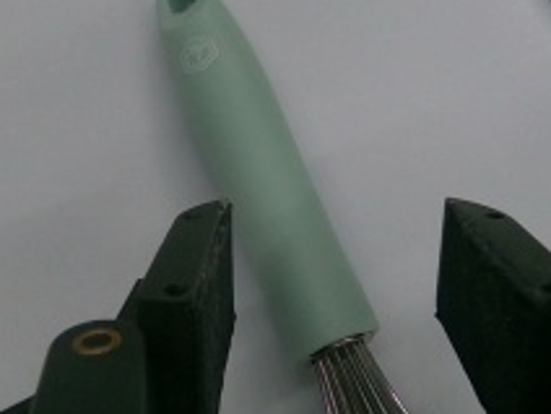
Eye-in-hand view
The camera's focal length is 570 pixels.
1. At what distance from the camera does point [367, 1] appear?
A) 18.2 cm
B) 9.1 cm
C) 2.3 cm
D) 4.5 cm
A
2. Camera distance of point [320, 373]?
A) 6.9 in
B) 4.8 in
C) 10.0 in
B
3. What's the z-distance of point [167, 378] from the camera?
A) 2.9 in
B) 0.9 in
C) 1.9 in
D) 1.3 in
A
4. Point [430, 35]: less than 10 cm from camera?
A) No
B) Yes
A
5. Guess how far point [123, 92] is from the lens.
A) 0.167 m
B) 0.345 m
A
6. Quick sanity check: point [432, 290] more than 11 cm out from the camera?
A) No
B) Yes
B
